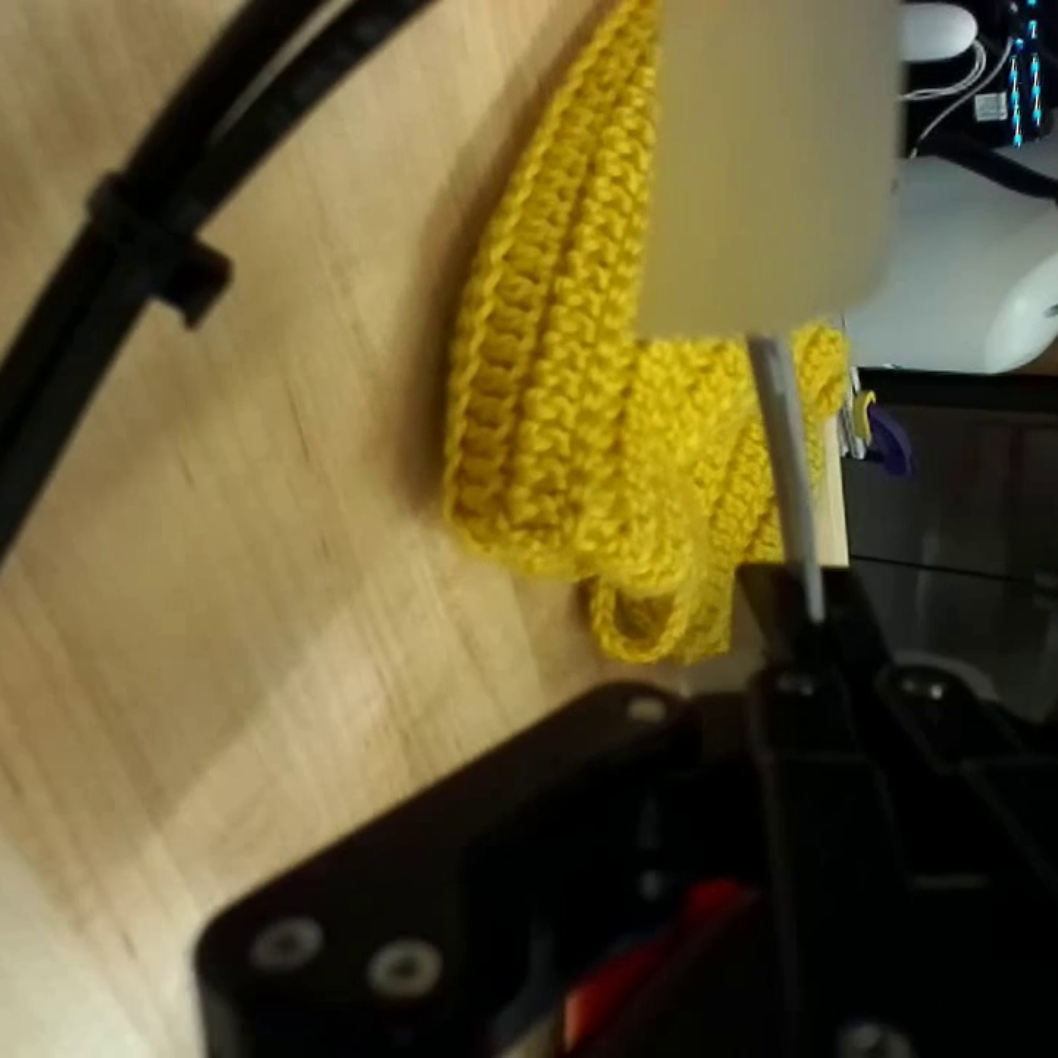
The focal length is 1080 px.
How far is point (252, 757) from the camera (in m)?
0.220
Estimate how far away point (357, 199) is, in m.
0.226
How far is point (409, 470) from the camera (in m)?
0.248
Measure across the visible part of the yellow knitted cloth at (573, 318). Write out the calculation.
Actual size: about 14.5 cm
Edge pixels: (536, 131), (642, 660)
Size in pixels = sqrt((642 - 536)^2 + (660 - 131)^2) = 540 px
